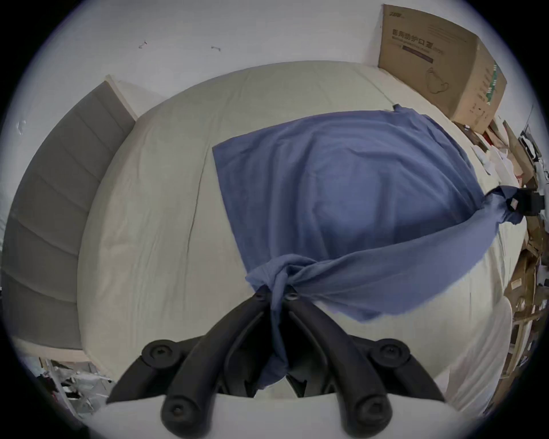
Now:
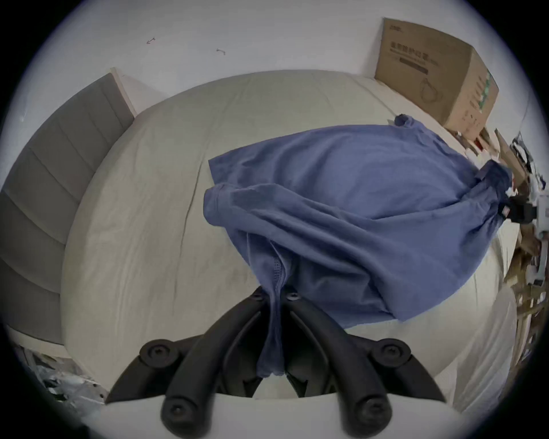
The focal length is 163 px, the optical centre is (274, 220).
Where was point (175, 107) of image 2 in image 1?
[173, 110]
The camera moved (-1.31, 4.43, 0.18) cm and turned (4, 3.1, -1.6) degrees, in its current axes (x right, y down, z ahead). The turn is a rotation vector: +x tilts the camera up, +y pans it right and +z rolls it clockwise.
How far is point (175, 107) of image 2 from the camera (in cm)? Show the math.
Same point in image 1: (173, 110)
Lens distortion: too large to triangulate
Depth ~ 46.6 cm
